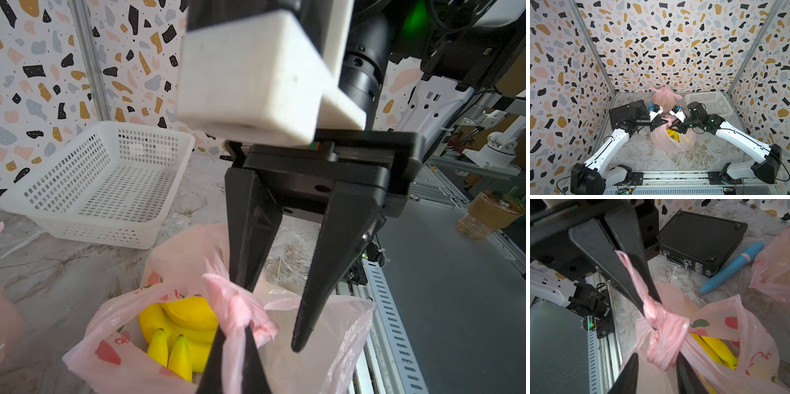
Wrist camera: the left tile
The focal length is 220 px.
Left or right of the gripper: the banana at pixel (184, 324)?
left
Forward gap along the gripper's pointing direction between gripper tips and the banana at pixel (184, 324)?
roughly 13.5 cm
